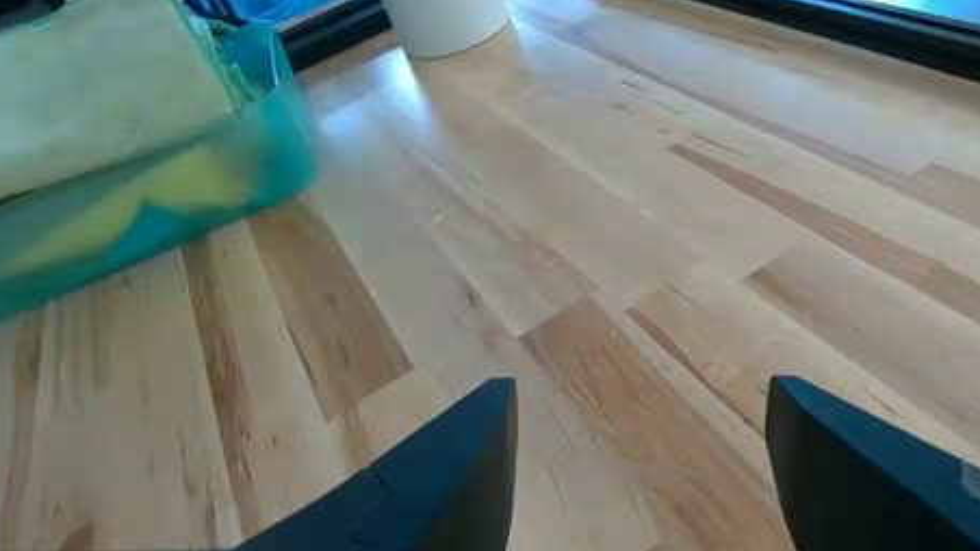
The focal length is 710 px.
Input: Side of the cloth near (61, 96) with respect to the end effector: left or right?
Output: Left.
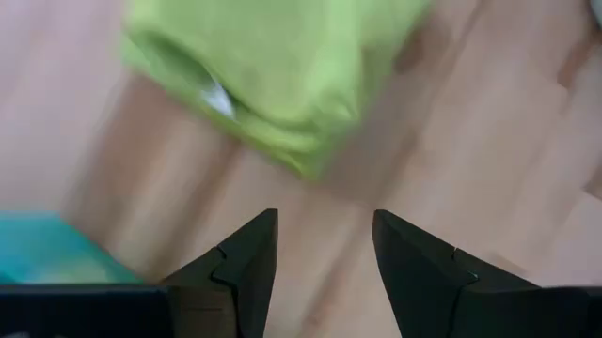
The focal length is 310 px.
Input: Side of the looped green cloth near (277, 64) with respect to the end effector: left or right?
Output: Left.
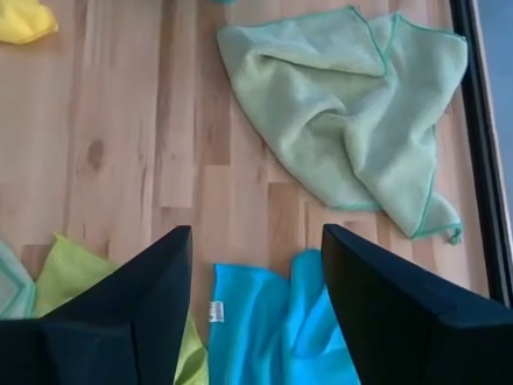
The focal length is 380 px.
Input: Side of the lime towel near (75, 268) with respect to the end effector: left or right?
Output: Left.
